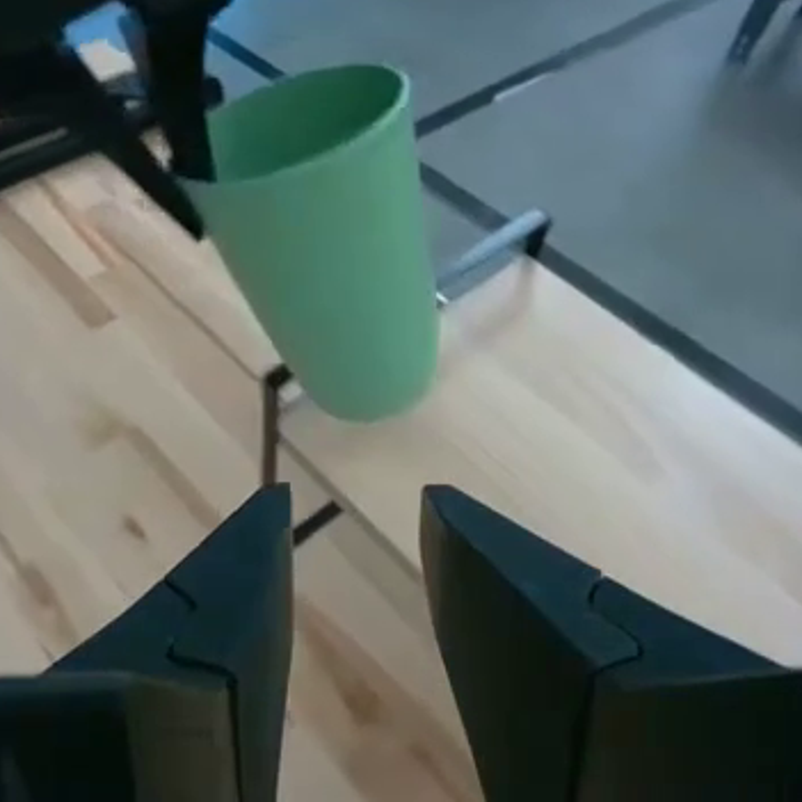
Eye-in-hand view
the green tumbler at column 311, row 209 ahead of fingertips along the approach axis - 15 cm
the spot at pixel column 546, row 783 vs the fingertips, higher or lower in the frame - lower
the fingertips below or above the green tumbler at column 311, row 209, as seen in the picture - below
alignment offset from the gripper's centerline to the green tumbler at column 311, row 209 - left: 1 cm and up: 3 cm
